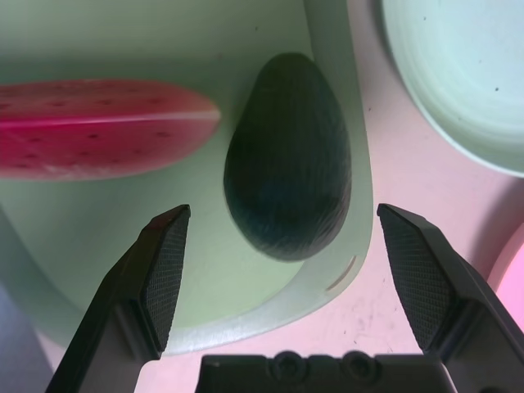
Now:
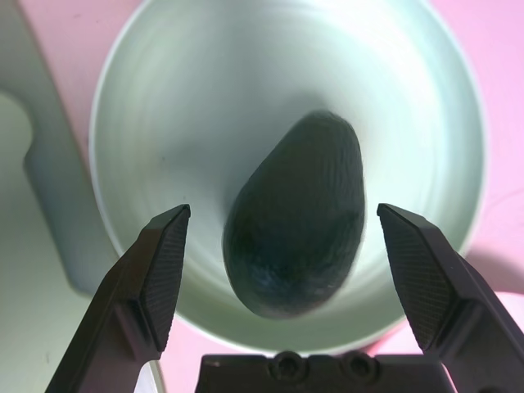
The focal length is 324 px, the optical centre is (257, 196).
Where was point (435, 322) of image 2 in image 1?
on the gripper
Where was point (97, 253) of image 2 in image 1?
[341, 57]
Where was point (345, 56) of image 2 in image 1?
out of view
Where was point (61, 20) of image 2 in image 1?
out of view
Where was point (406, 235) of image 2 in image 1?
on the gripper
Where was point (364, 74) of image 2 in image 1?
out of view
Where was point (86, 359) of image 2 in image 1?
on the gripper
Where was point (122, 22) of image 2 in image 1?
out of view
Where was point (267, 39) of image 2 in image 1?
out of view
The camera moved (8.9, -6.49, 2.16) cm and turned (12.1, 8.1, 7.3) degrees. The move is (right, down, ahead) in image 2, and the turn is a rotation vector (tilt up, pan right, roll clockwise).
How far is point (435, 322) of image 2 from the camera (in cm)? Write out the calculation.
Match in image 1: it moves with the camera, so can't triangulate
Depth ≈ 8.2 cm
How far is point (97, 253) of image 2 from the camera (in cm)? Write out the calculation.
Match in image 1: (341, 57)
Lens distortion: small
Without the rotation = (341, 57) rotated by (-12.1, -8.1, -7.3) degrees = (277, 129)
Shift in x = 277 − 97 = 180 px
Pixels from centre = 277 − 257 = 20 px
Depth = (focal length × move right − pixels from centre × move ahead) ÷ shift = (324 × 8.9 − 20 × 2.16) ÷ 180 = (2883.6 − 43.2) ÷ 180 = 2840.4 ÷ 180 = 15.8 cm
